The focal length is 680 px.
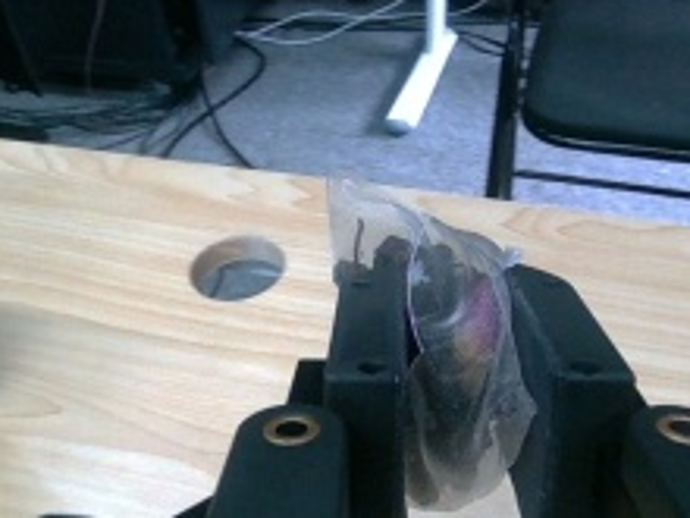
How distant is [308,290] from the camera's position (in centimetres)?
34.5

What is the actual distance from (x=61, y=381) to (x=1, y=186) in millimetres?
178

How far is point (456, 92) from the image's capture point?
1.70 metres

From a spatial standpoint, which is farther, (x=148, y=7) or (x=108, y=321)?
(x=148, y=7)

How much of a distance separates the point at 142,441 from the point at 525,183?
119.1 centimetres

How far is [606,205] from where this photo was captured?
1.31 m

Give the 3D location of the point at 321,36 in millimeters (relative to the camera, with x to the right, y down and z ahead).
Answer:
(-63, -634, 1988)

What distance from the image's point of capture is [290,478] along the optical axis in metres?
0.06

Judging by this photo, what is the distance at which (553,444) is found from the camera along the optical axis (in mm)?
75

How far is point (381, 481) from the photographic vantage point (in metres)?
0.08

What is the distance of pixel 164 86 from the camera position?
1735 mm

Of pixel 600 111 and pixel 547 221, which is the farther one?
pixel 600 111

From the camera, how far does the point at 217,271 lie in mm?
378

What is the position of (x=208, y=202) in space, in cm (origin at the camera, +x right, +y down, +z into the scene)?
(-7.9, -3.3, 40.7)

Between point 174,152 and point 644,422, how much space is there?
1.60 m

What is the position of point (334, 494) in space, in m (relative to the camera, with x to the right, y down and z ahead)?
(-0.001, 0.021, 0.060)

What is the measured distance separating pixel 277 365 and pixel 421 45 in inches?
68.24

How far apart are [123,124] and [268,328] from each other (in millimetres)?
1499

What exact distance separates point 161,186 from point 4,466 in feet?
0.63

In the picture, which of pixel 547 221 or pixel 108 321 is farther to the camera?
pixel 547 221

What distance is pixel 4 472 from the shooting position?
0.28 metres

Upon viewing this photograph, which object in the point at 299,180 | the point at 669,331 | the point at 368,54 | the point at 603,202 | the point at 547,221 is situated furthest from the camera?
the point at 368,54

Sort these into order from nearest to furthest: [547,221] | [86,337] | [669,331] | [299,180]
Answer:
[669,331] < [86,337] < [547,221] < [299,180]
